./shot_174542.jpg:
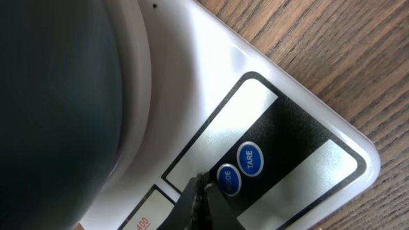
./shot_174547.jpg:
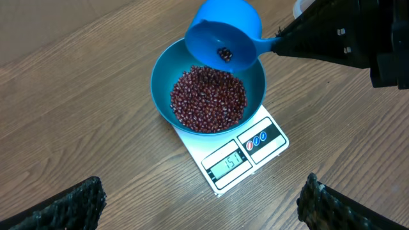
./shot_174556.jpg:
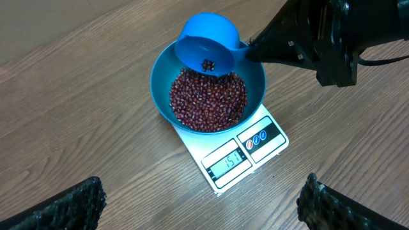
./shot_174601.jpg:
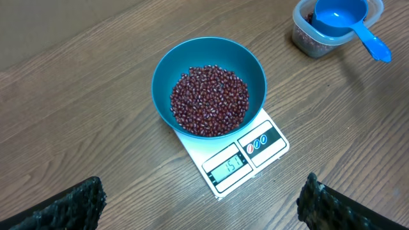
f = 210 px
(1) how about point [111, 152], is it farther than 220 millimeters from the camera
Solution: Yes
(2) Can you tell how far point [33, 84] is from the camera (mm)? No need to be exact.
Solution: About 434 millimeters
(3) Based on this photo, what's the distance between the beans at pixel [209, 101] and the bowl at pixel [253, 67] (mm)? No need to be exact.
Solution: About 87 millimeters
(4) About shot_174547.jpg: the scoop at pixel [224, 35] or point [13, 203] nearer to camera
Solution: The scoop at pixel [224, 35]
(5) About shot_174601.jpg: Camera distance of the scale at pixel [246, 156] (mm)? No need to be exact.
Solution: About 345 millimeters
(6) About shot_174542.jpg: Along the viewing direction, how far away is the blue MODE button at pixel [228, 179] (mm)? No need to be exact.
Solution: About 92 millimeters
